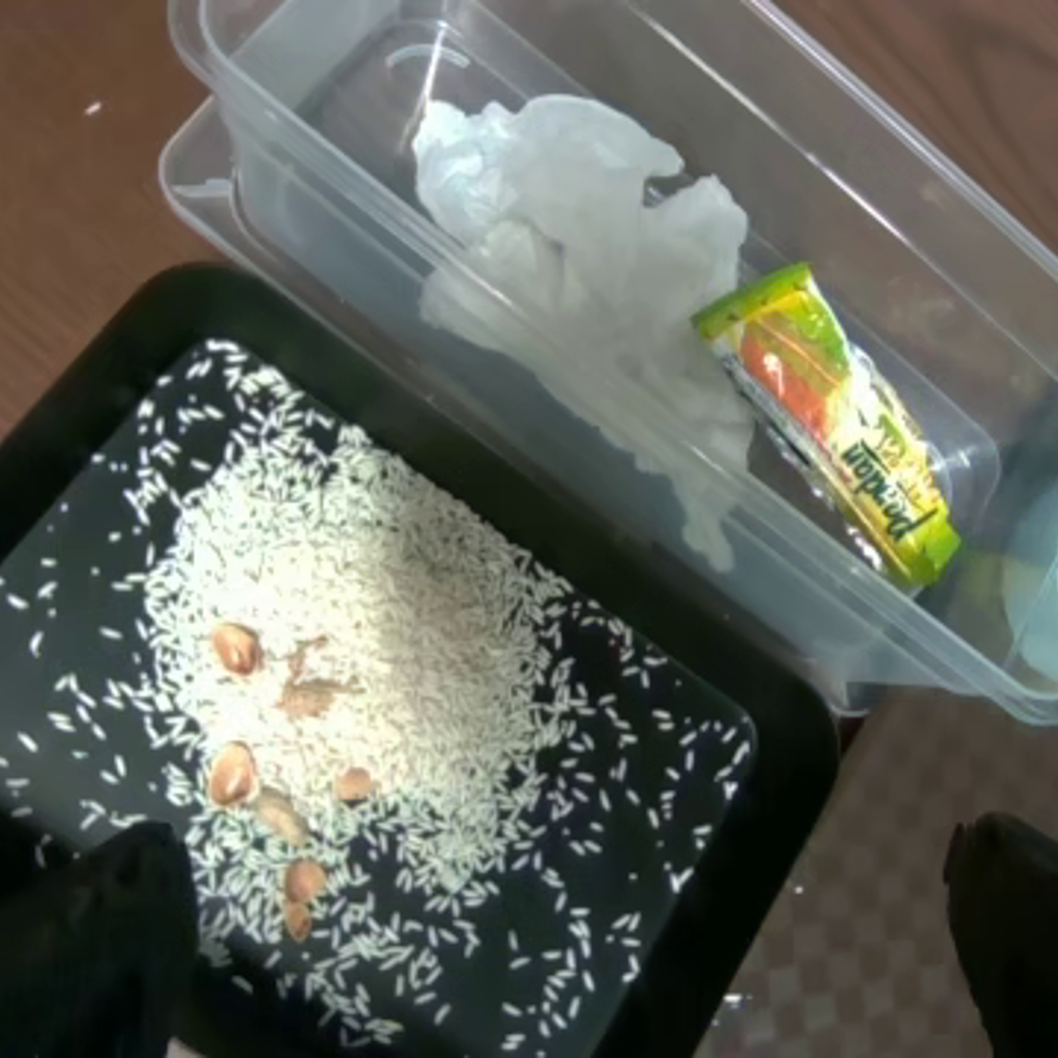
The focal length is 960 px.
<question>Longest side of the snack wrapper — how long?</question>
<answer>13.5 cm</answer>
